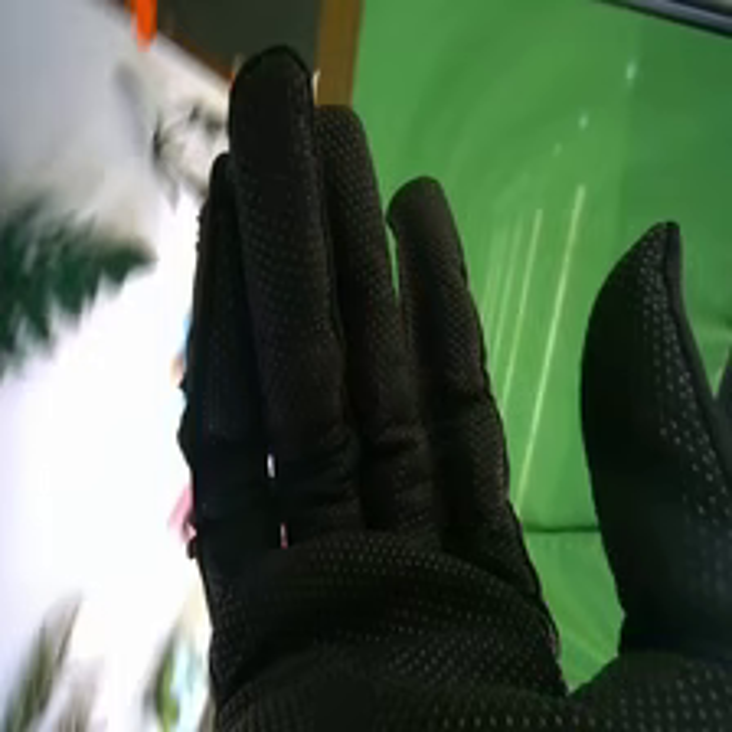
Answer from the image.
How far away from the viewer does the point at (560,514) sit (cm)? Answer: 131.3 centimetres
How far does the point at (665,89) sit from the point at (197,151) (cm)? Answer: 131.7 centimetres
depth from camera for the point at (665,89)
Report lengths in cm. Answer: 105.5 centimetres
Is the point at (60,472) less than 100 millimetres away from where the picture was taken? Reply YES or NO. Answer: NO
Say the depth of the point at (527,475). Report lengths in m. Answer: 1.328 metres
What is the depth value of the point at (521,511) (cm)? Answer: 134.3 centimetres
